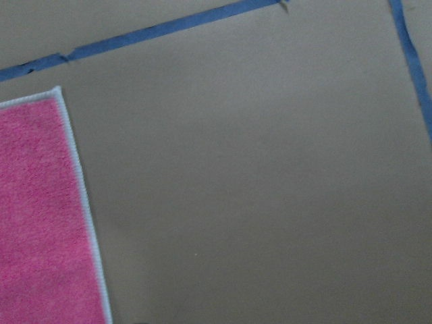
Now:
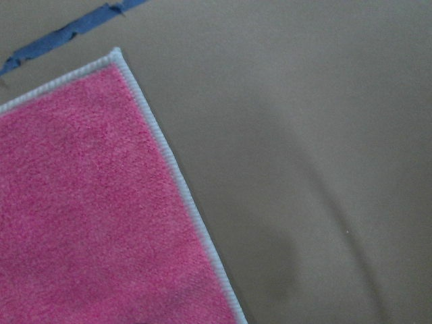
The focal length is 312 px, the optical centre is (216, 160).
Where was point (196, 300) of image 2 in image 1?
[76, 280]
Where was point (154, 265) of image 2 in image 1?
[52, 249]
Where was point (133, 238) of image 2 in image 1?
[41, 226]
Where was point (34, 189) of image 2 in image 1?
out of view
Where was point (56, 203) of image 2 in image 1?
out of view
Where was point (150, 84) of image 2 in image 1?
[77, 116]
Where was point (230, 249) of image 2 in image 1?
[109, 248]
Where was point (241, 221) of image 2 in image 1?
[121, 229]
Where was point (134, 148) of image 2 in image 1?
[55, 161]
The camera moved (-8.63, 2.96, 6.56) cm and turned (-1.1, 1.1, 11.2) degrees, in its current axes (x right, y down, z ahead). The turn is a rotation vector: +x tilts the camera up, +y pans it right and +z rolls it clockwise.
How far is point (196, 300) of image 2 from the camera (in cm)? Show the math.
Same point in image 1: (76, 280)
Lens distortion: small
Corrected for the turn = (76, 280) rotated by (1.1, -1.1, -11.2) degrees = (95, 300)
Disparity in x = 95 - 196 = -101 px
Pixels from centre = 95 - 216 = -121 px
Depth = (focal length * move right - pixels from centre * move ahead) / disparity = (312 * (-8.63) - (-121) * 6.56) / (-101) = (-2692.56 - (-793.76)) / (-101) = -1898.8 / (-101) = 18.8 cm
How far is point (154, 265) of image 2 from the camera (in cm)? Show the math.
Same point in image 1: (52, 249)
Lens distortion: small
Corrected for the turn = (52, 249) rotated by (1.1, -1.1, -11.2) degrees = (65, 274)
Disparity in x = 65 - 154 = -89 px
Pixels from centre = 65 - 216 = -151 px
Depth = (focal length * move right - pixels from centre * move ahead) / disparity = (312 * (-8.63) - (-151) * 6.56) / (-89) = (-2692.56 - (-990.56)) / (-89) = -1702 / (-89) = 19.1 cm
